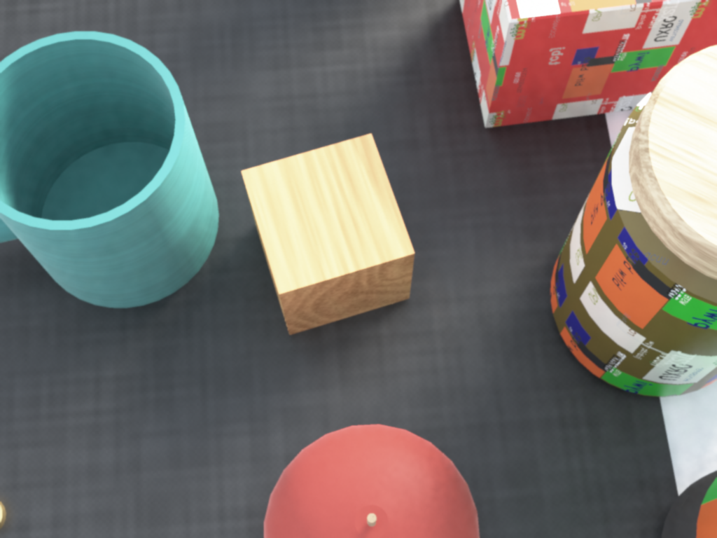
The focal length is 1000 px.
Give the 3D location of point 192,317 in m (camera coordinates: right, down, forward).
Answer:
(-0.062, 0.018, 0.373)

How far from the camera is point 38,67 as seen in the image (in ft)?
1.09

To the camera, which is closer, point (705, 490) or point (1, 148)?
point (705, 490)

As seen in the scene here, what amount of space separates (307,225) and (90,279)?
0.257 ft

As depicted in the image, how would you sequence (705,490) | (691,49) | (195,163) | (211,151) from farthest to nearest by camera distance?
1. (211,151)
2. (691,49)
3. (195,163)
4. (705,490)

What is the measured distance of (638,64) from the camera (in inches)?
14.48

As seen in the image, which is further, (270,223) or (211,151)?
(211,151)

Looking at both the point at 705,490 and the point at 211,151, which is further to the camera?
the point at 211,151

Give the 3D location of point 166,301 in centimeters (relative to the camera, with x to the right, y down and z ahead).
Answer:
(-7.2, 1.2, 37.5)

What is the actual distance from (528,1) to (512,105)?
0.190 ft

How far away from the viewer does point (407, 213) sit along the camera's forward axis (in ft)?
1.27

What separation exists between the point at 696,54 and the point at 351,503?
6.15 inches

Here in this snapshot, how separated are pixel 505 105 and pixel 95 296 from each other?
169mm

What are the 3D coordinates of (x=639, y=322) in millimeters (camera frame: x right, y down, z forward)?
(84, 16, 299)

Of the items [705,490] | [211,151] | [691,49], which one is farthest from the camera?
[211,151]

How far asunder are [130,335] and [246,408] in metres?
0.05

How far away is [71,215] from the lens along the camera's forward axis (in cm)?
38.3

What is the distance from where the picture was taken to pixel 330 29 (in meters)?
0.42

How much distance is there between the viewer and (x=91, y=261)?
0.33 m

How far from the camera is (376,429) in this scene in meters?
0.31

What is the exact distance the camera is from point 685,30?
35.0 centimetres

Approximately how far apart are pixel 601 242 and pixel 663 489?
0.354 feet

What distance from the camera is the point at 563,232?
38.3cm
